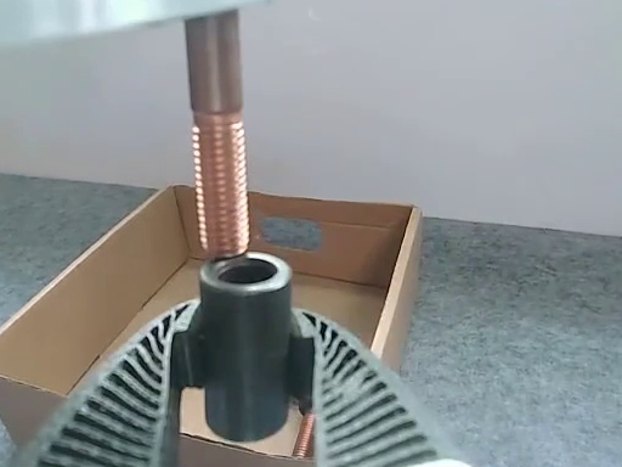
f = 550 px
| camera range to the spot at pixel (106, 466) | 8.1 cm |
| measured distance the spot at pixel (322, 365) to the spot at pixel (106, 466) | 4.0 cm |
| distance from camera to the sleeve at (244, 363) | 10.8 cm |
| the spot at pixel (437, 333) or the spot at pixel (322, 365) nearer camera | the spot at pixel (322, 365) |
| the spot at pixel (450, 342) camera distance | 36.0 cm |
